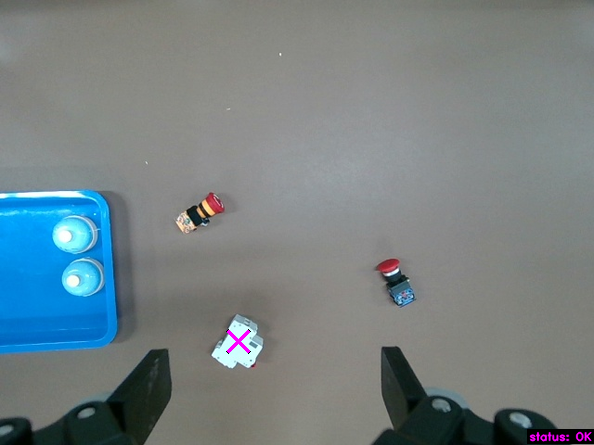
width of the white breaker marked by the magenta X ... 6.4 cm
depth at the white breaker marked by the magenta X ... 59.8 cm
